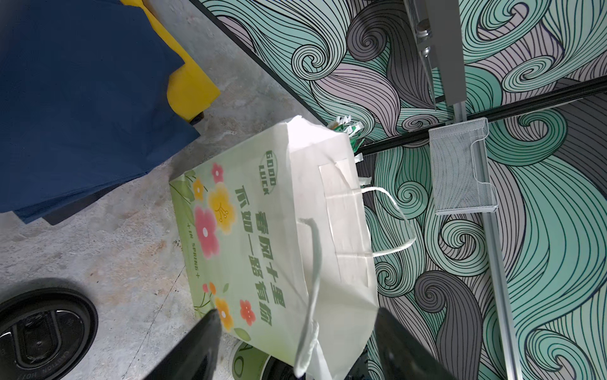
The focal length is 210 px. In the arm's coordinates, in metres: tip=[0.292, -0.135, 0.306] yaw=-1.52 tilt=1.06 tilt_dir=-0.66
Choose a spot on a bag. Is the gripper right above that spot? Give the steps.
Bag: pixel (250, 237)
Where the gripper would land: (123, 277)
Gap right in the picture ≈ 0.051 m
Gap up in the picture ≈ 0.041 m
Picture right, in the arm's axes = (cos(yaw), sin(yaw)) = (cos(-1.52), sin(-1.52)) = (0.051, -0.999)
Picture up, in the arm's axes = (-sin(yaw), cos(yaw)) = (0.999, 0.051)
Move = gap right · picture right + gap up · picture up = 0.051 · (0.051, -0.999) + 0.041 · (0.999, 0.051) = (0.044, -0.049) m
Target = tip + move = (0.292, -0.135) + (0.044, -0.049) = (0.336, -0.184) m
Length of the move = √(0.044² + (-0.049)²) = 0.066 m
Lined up (within 0.02 m)? 0.066 ≥ 0.02, so no
